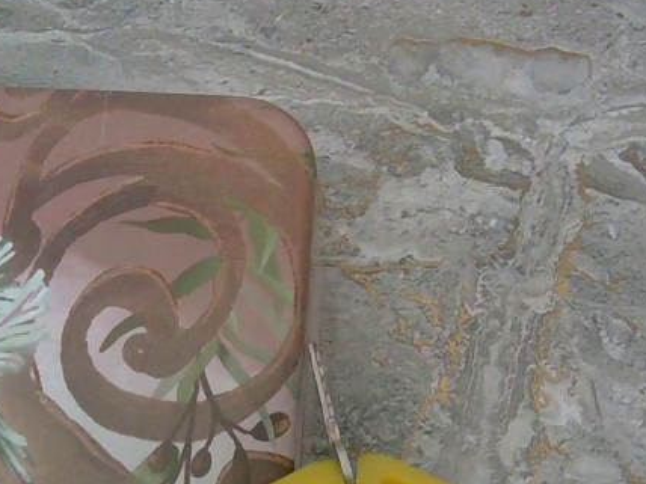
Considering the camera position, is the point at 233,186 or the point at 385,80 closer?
the point at 233,186

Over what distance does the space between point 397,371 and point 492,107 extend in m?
0.094

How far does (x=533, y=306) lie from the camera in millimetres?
180

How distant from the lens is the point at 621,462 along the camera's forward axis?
0.166m

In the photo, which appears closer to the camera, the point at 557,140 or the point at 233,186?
the point at 233,186

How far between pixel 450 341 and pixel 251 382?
0.092 meters

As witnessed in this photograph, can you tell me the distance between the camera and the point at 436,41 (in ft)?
0.679

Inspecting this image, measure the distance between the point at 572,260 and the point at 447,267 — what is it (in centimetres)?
4.0

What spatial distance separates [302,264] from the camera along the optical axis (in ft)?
0.373

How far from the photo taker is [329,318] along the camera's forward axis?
18.3cm

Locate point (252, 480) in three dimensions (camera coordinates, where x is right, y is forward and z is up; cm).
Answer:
(-1.2, 9.8, -4.0)

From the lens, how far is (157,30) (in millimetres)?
214

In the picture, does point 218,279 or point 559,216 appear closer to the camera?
point 218,279

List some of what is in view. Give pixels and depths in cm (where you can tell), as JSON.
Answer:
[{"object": "key", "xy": [329, 412]}, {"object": "box", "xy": [70, 329], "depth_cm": 10.5}]

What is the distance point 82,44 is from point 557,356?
19.2 cm

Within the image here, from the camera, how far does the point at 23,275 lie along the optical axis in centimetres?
10.9

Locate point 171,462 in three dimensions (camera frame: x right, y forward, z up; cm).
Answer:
(-2.6, 9.9, -3.7)

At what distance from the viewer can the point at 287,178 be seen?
4.69 inches
